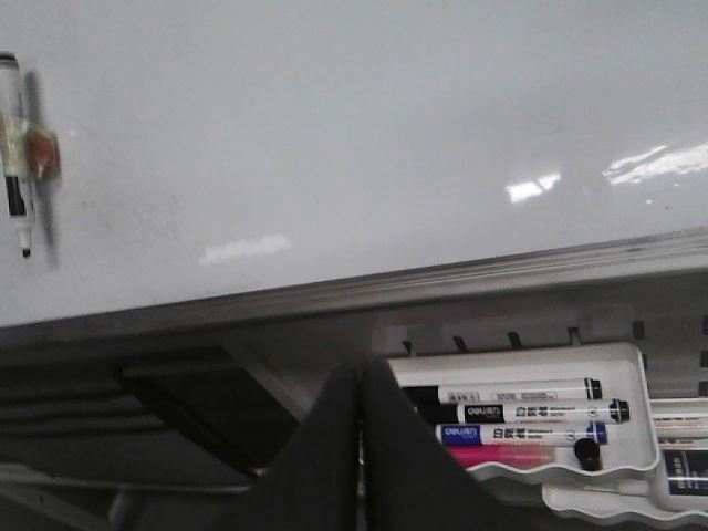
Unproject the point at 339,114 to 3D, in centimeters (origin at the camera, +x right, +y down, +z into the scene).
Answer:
(-1.1, -7.6, 29.5)

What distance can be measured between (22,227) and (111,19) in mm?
159

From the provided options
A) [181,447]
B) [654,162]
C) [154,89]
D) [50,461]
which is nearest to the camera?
[654,162]

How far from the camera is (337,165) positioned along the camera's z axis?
0.984ft

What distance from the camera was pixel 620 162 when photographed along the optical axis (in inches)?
9.70

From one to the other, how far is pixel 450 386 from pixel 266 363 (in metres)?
0.16

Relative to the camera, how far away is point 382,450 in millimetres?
78

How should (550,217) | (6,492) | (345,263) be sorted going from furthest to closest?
1. (6,492)
2. (345,263)
3. (550,217)

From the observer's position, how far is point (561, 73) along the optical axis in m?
0.25

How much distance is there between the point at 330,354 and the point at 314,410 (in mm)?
363

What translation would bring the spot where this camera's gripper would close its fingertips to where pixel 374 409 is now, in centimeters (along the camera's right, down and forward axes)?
(0.2, -0.6, -2.8)

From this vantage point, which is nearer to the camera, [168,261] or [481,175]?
[481,175]

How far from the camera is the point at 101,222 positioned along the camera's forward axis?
1.221 ft

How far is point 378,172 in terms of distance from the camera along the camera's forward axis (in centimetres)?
29.1

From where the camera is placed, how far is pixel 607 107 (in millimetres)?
245

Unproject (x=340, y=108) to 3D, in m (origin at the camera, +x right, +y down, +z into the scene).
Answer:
(-0.010, -0.079, 0.294)

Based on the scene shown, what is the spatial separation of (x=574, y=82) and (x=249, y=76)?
17.4 cm

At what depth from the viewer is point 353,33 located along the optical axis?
0.28 meters

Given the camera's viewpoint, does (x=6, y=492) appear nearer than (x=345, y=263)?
No

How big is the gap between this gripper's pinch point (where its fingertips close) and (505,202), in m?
0.18

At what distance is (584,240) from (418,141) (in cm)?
9.5

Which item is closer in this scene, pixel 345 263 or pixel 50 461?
pixel 345 263

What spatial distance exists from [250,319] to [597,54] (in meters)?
0.23

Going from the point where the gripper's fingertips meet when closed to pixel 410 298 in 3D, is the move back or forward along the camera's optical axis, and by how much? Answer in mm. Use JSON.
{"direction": "forward", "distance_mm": 177}

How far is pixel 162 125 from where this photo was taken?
1.116 ft

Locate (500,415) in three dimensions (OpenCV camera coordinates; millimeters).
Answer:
(101, 115, 387)

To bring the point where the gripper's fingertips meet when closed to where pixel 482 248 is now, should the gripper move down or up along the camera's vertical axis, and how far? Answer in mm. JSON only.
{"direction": "up", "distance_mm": 35}
